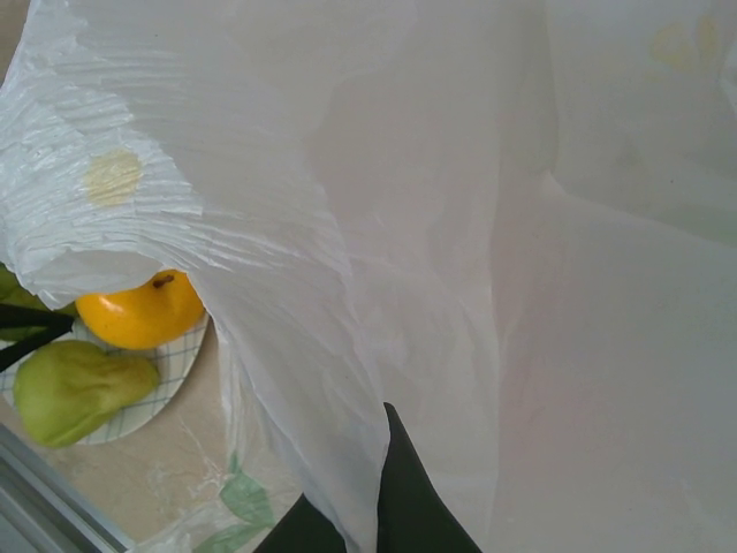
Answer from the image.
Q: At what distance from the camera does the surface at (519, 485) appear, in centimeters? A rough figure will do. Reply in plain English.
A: Its depth is about 26 centimetres.
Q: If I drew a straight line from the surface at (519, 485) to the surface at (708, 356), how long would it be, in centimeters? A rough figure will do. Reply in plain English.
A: Somewhere around 12 centimetres.
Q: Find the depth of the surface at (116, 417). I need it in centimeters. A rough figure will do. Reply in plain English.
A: Somewhere near 33 centimetres.
